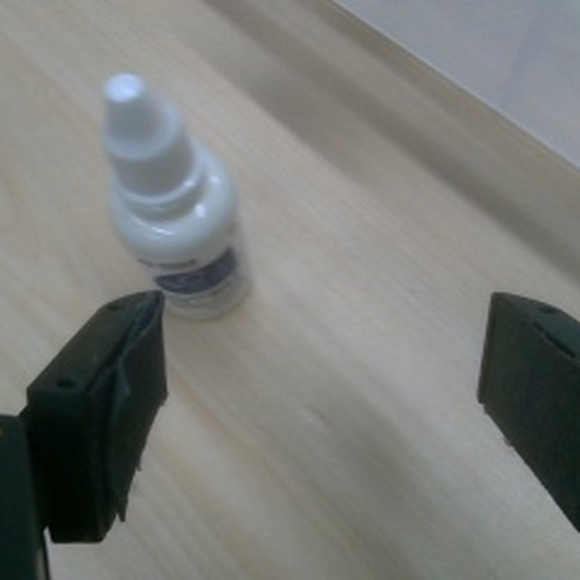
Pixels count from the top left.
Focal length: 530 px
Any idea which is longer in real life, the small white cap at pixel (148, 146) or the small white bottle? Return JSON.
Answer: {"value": "small white bottle"}
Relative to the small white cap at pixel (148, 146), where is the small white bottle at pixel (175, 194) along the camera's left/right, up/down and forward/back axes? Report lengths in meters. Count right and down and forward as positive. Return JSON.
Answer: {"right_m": 0.003, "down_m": 0.008, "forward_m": 0.010}
